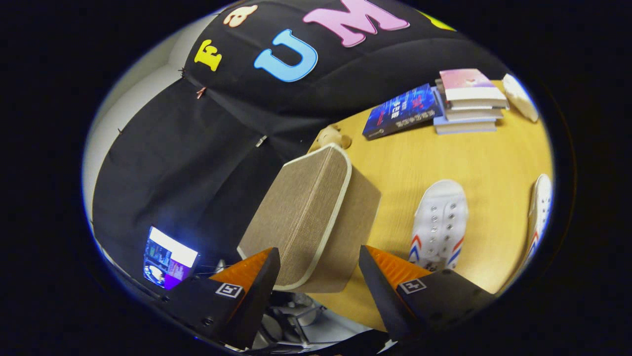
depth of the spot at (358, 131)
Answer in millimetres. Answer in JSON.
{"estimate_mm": 627}
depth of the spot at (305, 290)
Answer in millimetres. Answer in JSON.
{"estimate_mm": 204}
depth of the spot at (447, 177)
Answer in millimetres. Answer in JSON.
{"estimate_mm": 246}
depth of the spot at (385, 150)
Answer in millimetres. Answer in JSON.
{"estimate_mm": 440}
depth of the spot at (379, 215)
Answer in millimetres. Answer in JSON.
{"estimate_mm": 323}
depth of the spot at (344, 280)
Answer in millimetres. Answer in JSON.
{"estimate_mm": 260}
